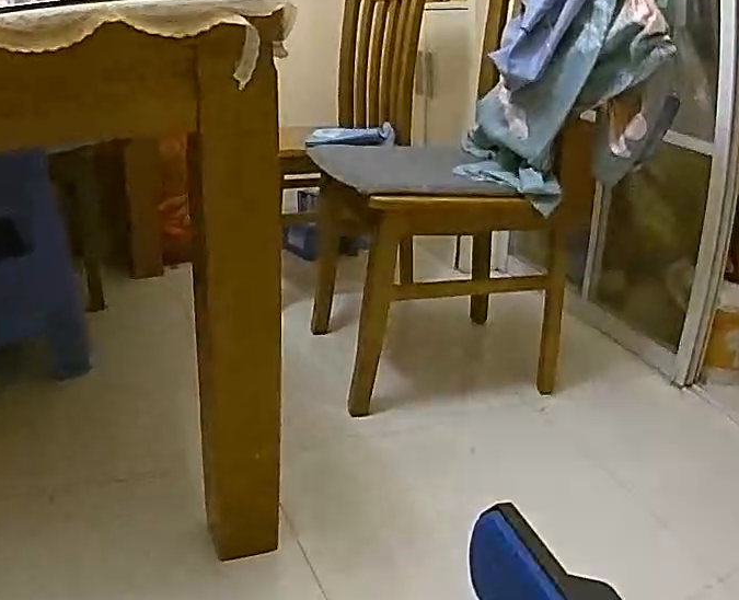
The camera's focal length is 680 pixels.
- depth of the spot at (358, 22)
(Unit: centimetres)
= 182.5
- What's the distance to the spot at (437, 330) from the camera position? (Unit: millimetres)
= 1654
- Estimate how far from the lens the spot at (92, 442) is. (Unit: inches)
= 44.7
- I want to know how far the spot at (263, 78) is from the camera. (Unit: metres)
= 0.680
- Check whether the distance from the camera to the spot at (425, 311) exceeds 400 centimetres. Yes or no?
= No.
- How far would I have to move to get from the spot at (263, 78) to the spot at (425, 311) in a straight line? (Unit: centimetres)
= 113.5
